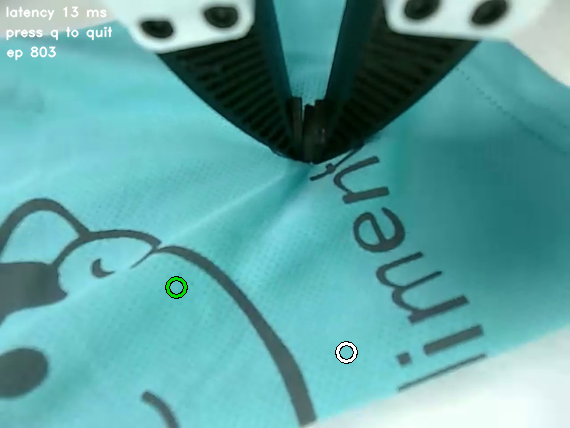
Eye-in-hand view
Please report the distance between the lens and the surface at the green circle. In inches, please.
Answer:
~4.3 inches
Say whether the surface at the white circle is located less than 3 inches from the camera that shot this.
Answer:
no
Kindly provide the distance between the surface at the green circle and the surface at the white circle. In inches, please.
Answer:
~1.9 inches
